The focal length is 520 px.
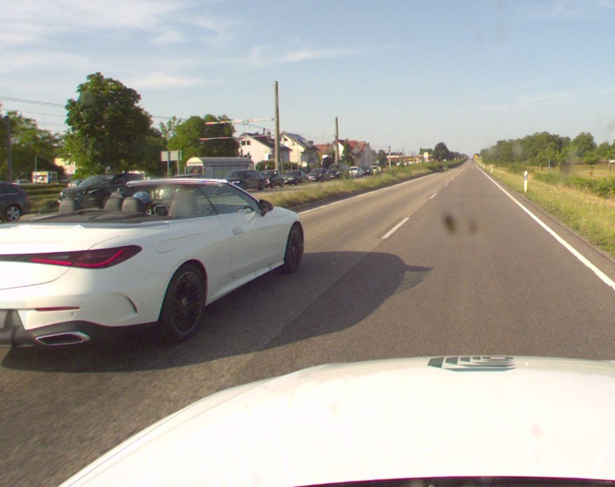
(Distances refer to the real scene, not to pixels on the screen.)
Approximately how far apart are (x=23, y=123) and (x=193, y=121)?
62.0 ft

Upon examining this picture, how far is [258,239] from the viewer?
6663 millimetres

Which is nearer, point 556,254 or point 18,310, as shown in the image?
point 18,310

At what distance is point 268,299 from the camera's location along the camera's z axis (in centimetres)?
677

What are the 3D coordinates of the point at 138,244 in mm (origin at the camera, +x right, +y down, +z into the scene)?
(-1239, -28, 4763)

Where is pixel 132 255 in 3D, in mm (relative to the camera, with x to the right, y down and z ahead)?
(-1245, 55, 4642)

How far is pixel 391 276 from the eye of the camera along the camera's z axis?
7519mm

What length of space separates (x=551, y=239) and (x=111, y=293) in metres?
8.38

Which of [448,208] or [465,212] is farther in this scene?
[448,208]

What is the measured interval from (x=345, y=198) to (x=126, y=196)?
61.7 ft

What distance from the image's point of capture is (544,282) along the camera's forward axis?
6.39 metres

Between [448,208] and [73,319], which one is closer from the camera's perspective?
[73,319]

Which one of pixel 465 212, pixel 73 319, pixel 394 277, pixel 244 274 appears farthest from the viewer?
pixel 465 212

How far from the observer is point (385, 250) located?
9752mm

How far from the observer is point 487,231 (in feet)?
38.3

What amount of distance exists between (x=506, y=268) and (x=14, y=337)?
5957 mm

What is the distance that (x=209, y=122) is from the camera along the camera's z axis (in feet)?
235

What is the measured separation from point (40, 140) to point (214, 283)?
2265 inches

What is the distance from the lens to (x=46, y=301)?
385 cm

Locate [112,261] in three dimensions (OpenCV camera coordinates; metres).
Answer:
(-1.30, 0.09, 4.39)

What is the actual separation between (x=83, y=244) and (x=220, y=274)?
1736mm

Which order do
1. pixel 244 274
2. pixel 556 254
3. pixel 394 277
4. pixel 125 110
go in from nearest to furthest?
pixel 244 274
pixel 394 277
pixel 556 254
pixel 125 110

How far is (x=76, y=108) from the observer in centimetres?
3217
